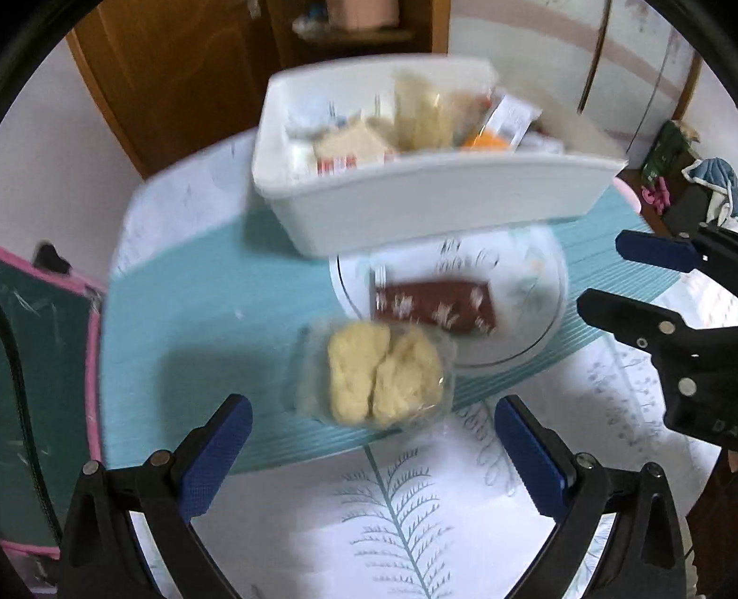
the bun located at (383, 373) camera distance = 156 millimeters
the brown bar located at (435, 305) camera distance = 189 millimeters
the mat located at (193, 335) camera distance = 209 millimeters
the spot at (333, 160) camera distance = 228 millimeters
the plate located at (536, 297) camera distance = 205 millimeters
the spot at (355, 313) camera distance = 209 millimeters
